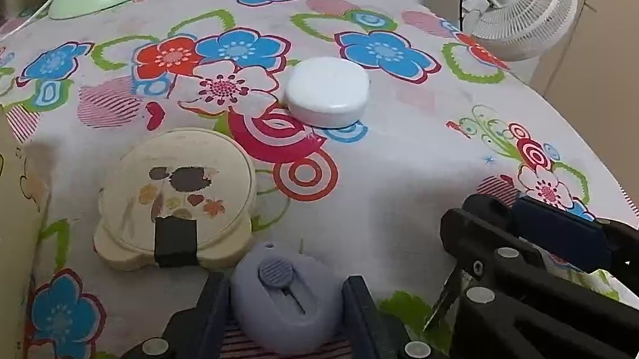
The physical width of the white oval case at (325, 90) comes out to 46mm.
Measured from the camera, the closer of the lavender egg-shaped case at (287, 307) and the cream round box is the lavender egg-shaped case.
